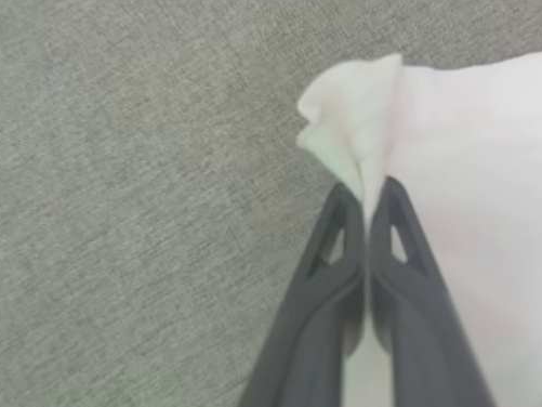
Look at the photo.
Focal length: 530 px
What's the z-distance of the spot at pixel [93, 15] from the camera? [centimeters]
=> 18.3 cm
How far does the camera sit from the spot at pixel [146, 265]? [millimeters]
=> 164 mm
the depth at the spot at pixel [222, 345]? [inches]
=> 6.1 in
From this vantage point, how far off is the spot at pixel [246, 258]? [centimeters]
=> 15.6 cm
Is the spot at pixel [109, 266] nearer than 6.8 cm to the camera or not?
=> no
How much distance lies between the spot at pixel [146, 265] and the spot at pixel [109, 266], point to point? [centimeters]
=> 1.1 cm
